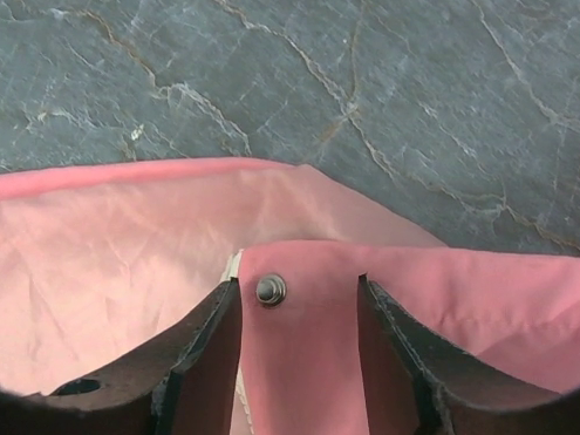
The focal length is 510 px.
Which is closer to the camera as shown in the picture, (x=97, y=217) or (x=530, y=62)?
(x=97, y=217)

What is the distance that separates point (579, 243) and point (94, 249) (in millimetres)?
178

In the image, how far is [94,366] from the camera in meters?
0.156

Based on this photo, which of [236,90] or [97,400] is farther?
[236,90]

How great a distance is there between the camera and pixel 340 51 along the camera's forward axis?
197mm

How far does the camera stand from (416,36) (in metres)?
0.201

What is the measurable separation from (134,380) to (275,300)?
0.257 ft

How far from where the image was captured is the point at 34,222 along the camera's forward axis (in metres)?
0.164

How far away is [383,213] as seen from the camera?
18.0 cm

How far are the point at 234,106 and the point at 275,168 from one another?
0.030 metres

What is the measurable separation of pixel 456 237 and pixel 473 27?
0.087 m

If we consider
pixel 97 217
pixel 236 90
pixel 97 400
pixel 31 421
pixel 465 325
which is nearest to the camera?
pixel 31 421

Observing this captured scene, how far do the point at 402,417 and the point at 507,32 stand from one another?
18.2 centimetres

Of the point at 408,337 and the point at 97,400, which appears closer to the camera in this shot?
the point at 97,400

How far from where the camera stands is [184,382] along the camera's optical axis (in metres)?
0.076

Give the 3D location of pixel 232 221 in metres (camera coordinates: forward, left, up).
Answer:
(0.168, 0.019, -0.001)

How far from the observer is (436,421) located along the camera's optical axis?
0.060 metres

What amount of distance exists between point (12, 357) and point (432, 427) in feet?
0.456

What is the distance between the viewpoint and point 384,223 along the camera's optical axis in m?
0.175

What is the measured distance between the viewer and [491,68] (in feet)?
0.665

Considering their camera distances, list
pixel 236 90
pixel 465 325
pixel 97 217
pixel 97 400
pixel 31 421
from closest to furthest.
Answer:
pixel 31 421 < pixel 97 400 < pixel 465 325 < pixel 97 217 < pixel 236 90

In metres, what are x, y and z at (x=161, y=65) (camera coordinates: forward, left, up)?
(0.188, 0.047, 0.056)

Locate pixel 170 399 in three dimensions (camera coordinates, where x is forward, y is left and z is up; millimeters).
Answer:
(68, 16, -25)
